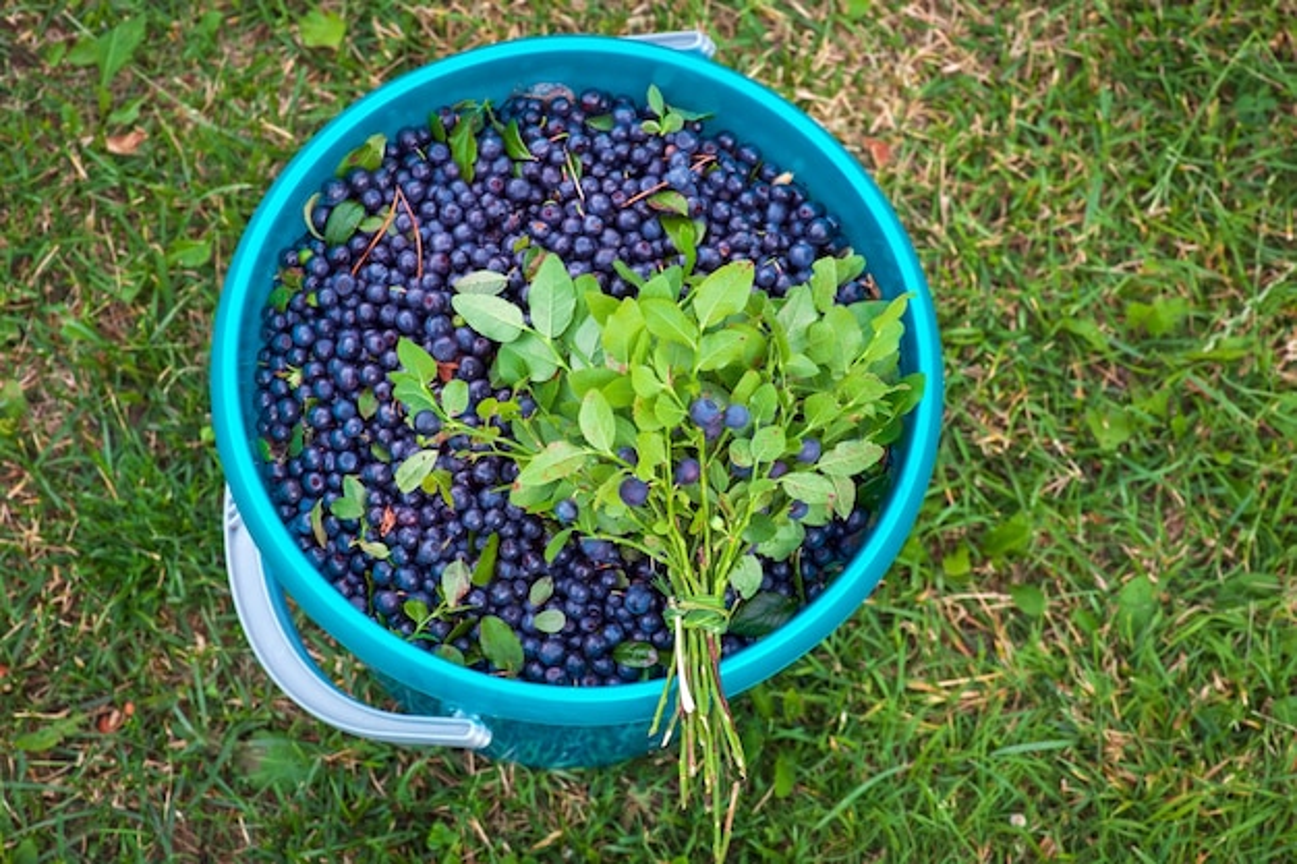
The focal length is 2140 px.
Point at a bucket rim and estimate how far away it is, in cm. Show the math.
Location: (516, 688)
Endpoints: (212, 371), (933, 452)
Size in the image = √((933 − 212)² + (452 − 371)²) = 726 px
True size ≈ 29.0 cm
Distance from the camera = focal length × true size ÷ size in the image = 2140 × 29.0 ÷ 726 = 85.5 cm
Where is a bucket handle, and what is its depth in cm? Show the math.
Location: (303, 668)
Endpoints: (226, 568), (479, 749)
Size in the image = √((479 − 226)² + (749 − 568)²) = 311 px
True size ≈ 13.2 cm
Distance from the camera = focal length × true size ÷ size in the image = 2140 × 13.2 ÷ 311 = 90.8 cm
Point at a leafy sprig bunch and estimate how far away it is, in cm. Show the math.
Location: (678, 436)
Endpoints: (473, 274), (796, 548)
Size in the image = √((796 − 473)² + (548 − 274)²) = 424 px
True size ≈ 15.9 cm
Distance from the camera = focal length × true size ÷ size in the image = 2140 × 15.9 ÷ 424 = 80.2 cm
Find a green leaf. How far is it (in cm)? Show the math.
Location: (552, 297)
Endpoints: (552, 255), (552, 338)
Size in the image = 338 − 255 = 83 px
True size ≈ 3.1 cm
Distance from the camera = focal length × true size ÷ size in the image = 2140 × 3.1 ÷ 83 = 79.9 cm
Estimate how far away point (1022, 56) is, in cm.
108.7
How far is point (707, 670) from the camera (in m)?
0.808
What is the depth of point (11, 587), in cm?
101.4
